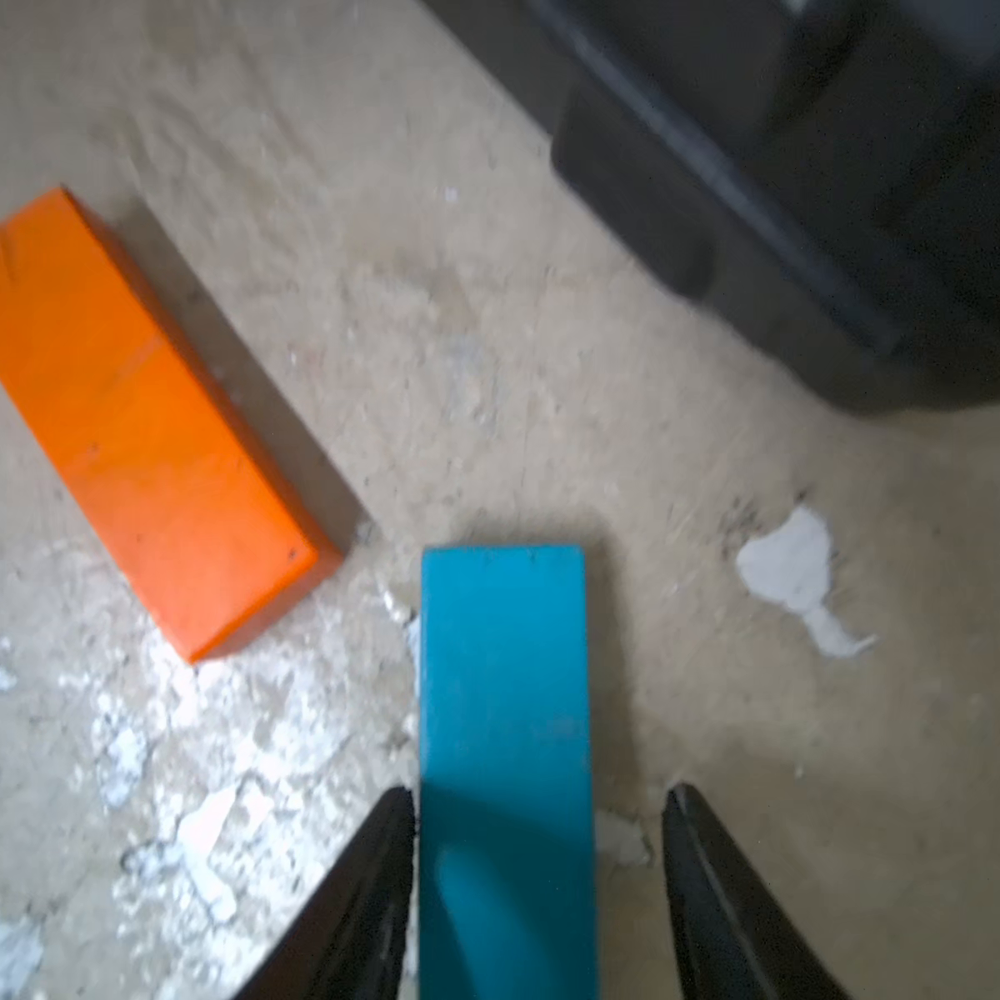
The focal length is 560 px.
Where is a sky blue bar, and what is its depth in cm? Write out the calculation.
Position in the image: (503, 838)
Edges: (422, 773), (590, 773)
Span in pixels = 590 − 422 = 168 px
Real span ≈ 2.8 cm
Depth = focal length × real span ÷ span in pixels = 560 × 2.8 ÷ 168 = 9.3 cm
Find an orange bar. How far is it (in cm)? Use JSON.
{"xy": [220, 550], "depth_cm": 10.0}
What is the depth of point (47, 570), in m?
0.113
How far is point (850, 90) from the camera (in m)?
0.064
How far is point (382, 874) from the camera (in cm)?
7.6
